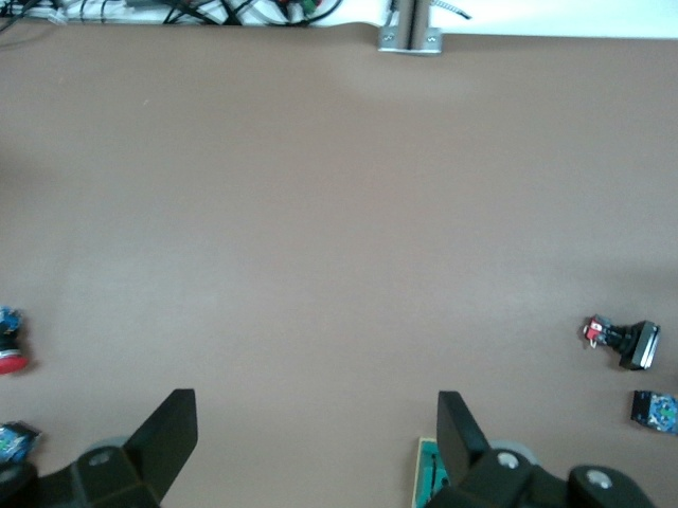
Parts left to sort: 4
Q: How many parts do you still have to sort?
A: I have 4 parts left to sort.
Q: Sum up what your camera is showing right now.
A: My gripper is over a largely empty brownish surface, with small electronic-looking parts at the sides and cables along the top.
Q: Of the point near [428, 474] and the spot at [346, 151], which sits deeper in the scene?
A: The spot at [346, 151]
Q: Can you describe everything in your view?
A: I'm looking at a mostly bare, beige-brown surface, with two black gripper fingers reaching in from the bottom edge. A few small electronic-looking parts sit near the left and right sides, including one with a red end at the left, and a teal object is partly hidden by the right finger. Along the top edge there are dark cables and a metal post with a bracket.
